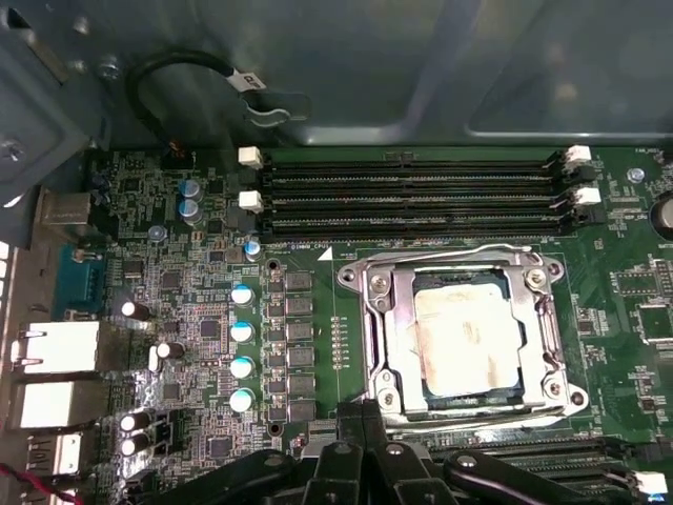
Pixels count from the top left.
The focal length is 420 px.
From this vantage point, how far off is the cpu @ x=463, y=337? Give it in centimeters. 17.0cm
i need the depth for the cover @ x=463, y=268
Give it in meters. 0.180m
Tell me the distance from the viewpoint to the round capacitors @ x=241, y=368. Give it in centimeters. 16.1cm
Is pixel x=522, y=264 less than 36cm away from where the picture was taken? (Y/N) Y
